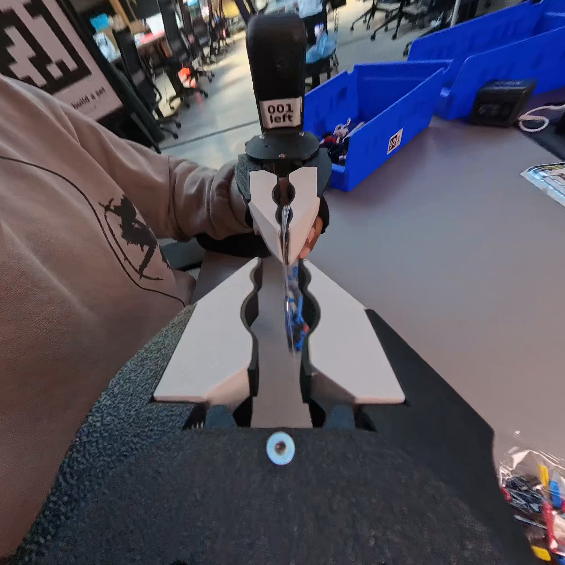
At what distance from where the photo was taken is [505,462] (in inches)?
7.24

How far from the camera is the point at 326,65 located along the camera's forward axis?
2.124m

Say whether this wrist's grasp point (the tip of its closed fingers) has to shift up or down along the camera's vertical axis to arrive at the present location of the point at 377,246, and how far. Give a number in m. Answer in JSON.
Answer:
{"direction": "up", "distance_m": 0.037}

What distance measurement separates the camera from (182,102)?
4.078 meters

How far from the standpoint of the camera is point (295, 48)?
0.176 m

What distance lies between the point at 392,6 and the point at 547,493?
19.981 feet

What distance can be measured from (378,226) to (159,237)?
1.201 feet

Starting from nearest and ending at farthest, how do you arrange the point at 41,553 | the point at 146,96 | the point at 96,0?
the point at 41,553 → the point at 146,96 → the point at 96,0

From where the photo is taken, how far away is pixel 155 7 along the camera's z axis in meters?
4.455

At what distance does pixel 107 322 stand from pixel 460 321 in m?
0.367

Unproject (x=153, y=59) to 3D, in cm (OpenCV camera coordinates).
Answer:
(-204.1, -351.8, 374.2)

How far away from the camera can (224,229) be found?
1.262 feet

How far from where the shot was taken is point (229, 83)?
13.563 feet

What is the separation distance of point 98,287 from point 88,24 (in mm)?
7469

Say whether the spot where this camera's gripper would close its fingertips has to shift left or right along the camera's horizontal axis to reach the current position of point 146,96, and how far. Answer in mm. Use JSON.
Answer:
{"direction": "left", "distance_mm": 1614}

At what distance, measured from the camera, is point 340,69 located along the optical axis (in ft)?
10.265

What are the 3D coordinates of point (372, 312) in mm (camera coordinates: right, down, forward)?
(35, 12, 92)

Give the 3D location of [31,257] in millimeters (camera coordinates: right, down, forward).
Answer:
(-203, -21, 192)

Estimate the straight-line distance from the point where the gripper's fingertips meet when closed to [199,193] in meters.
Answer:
0.285

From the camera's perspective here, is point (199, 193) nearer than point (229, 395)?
No

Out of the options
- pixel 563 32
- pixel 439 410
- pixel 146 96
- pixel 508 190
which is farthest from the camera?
pixel 146 96

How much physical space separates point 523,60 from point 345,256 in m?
0.492

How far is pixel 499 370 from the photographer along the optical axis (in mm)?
220

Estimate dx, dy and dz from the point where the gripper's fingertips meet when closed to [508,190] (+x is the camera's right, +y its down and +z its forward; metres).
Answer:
(0.329, -0.119, 0.193)

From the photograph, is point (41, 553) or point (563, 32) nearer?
point (41, 553)

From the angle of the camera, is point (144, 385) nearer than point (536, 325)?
Yes

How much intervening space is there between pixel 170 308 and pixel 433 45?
2.603 feet
